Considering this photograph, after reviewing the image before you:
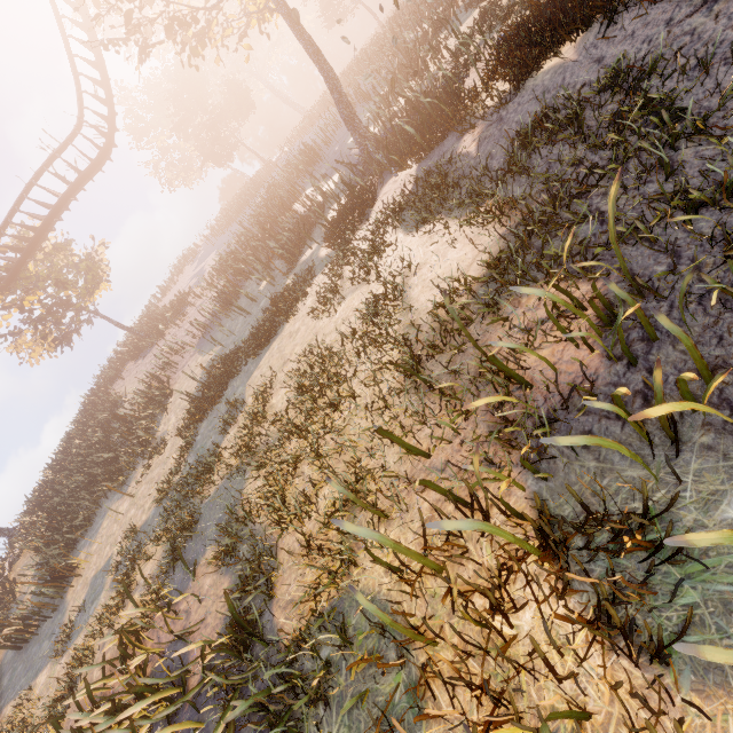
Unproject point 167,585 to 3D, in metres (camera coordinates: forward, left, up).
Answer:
(7.59, 4.12, -4.54)

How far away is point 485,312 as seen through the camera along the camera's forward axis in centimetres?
460

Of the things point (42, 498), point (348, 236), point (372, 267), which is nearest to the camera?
point (372, 267)

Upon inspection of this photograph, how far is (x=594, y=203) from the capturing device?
426 cm

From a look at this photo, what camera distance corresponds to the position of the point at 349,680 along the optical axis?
3373 millimetres

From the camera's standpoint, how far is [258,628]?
4816mm

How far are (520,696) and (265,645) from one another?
10.8ft

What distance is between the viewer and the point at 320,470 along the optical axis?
5.57 meters

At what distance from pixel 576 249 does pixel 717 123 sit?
1.58m

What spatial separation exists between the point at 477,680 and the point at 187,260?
45.1 m

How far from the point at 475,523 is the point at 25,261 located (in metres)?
29.6

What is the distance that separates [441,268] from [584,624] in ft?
17.0

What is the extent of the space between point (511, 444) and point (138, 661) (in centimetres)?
705

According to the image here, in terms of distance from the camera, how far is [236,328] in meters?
15.9

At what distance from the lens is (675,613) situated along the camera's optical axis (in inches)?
80.1

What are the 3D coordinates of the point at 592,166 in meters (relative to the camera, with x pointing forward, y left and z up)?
(4.38, -2.71, 2.39)

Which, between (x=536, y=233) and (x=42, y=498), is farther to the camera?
(x=42, y=498)

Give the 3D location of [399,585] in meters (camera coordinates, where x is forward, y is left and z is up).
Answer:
(3.52, -0.31, -2.11)

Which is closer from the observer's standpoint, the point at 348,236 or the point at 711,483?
the point at 711,483

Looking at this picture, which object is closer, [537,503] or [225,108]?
[537,503]

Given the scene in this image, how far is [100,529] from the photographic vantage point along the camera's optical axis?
48.4 ft

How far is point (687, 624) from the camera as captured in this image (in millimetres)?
1815

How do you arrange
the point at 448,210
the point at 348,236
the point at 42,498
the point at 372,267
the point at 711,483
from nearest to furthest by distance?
the point at 711,483 < the point at 448,210 < the point at 372,267 < the point at 348,236 < the point at 42,498
